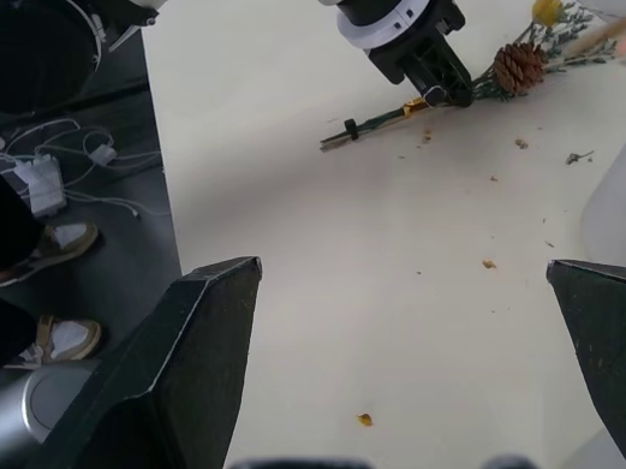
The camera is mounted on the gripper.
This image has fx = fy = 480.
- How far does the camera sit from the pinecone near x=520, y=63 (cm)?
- 35.9 centimetres
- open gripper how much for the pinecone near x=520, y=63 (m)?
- 0.039 metres
